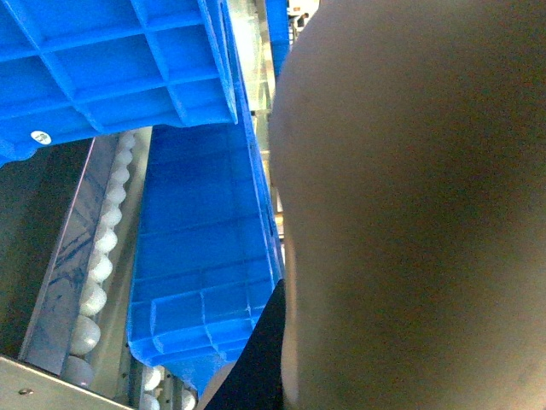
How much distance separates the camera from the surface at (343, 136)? approx. 4.9 centimeters
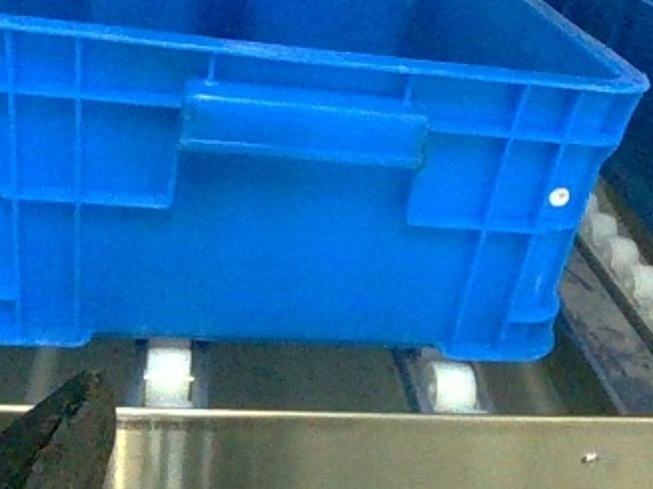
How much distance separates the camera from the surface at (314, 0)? approx. 76.3 centimeters
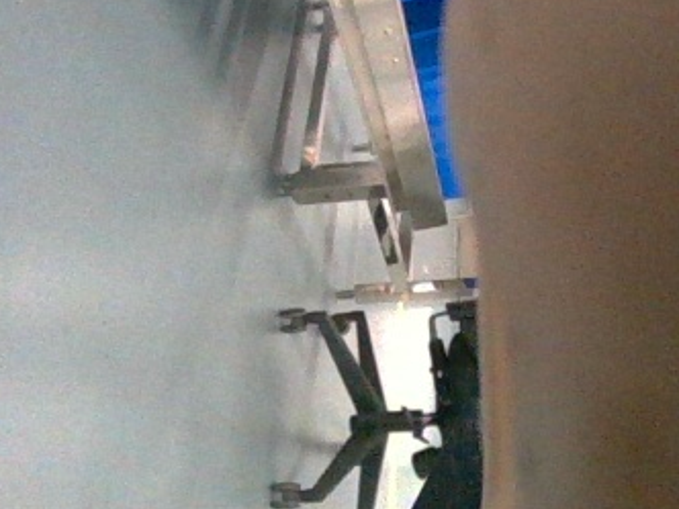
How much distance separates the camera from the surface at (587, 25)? approx. 4.9 centimeters
